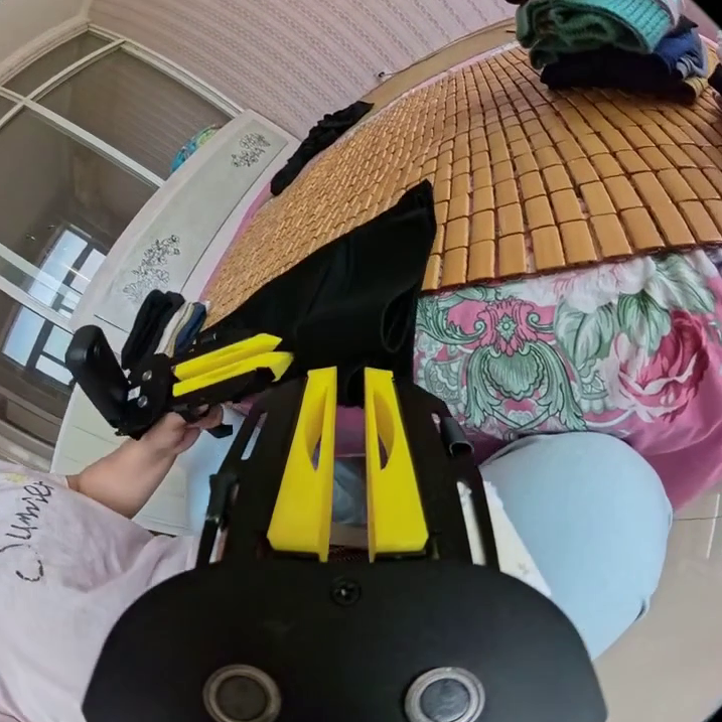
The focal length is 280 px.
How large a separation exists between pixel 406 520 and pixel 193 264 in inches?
58.62

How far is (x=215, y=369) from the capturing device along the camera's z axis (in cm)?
20.5

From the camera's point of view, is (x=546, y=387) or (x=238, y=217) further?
(x=238, y=217)

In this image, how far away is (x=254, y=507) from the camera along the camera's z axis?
2.43 inches

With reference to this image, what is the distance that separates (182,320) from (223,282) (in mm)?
215

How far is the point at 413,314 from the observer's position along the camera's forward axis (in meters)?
0.209

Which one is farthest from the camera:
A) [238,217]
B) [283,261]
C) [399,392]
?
[238,217]

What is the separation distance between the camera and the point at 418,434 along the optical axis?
85mm

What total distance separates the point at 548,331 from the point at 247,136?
6.767 ft

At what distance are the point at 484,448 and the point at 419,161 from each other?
1.215ft

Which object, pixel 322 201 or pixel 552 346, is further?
pixel 322 201

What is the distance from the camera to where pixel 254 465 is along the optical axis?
7.2 centimetres

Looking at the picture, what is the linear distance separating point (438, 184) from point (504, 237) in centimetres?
13.8

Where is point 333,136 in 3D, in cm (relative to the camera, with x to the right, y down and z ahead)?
(-9.5, -88.0, 90.6)

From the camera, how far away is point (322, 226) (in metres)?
0.467

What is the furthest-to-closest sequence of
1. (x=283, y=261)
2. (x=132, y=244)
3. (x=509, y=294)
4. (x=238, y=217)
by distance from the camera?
(x=238, y=217)
(x=132, y=244)
(x=283, y=261)
(x=509, y=294)

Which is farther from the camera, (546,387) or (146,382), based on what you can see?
(146,382)

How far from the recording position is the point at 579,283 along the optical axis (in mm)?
138

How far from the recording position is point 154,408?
0.627 ft

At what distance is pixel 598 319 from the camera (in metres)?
0.125

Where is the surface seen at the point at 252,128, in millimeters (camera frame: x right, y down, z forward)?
(-692, -1545, 1414)

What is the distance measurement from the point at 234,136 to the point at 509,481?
6.836 ft

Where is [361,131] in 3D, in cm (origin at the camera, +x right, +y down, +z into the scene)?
(0.9, -70.8, 70.9)
